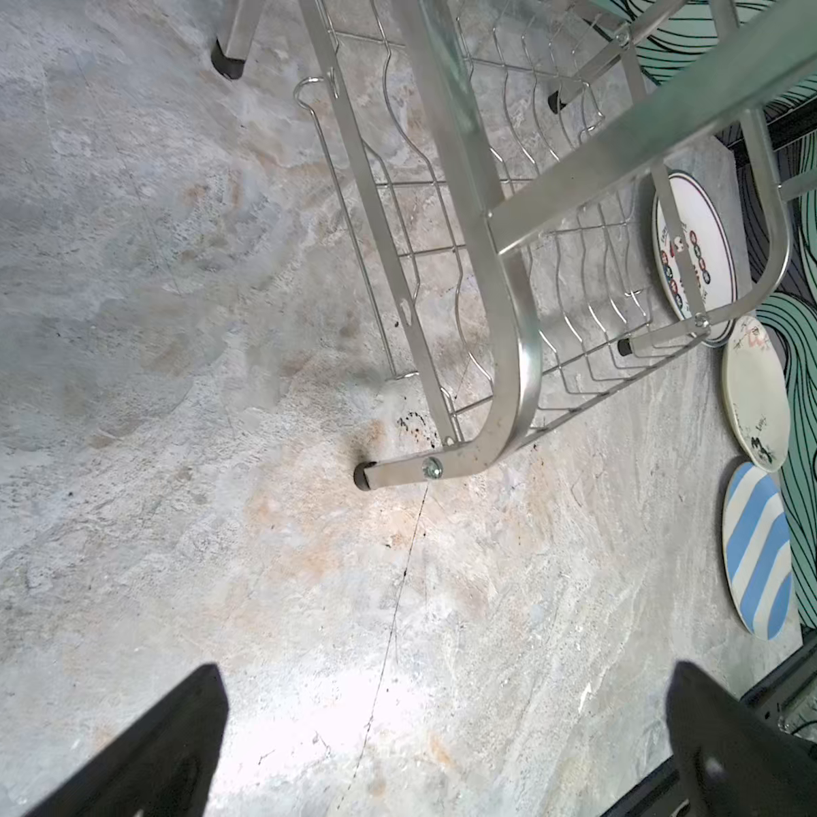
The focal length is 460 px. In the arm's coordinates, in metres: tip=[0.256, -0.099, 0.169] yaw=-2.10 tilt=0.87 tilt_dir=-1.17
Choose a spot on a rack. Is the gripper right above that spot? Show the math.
Rack: pixel (508, 318)
Going straight down, the gripper lands at: (247, 590)
Offset right in the picture: about 0.036 m
Offset up in the picture: about 0.088 m
Picture right, in the arm's axes = (cos(yaw), sin(yaw)) = (cos(-2.10), sin(-2.10)) = (-0.505, -0.863)
Picture up, in the arm's axes = (-sin(yaw), cos(yaw)) = (0.863, -0.505)
Move = offset right * picture right + offset up * picture up = 0.036 * (-0.505, -0.863) + 0.088 * (0.863, -0.505) = (0.058, -0.076) m
Goal = tip + move = (0.256, -0.099) + (0.058, -0.076) = (0.314, -0.175) m
Length of the move = sqrt(0.058^2 + (-0.076)^2) = 0.096 m
Lined up (within 0.02 m)? 0.096 >= 0.02, so no
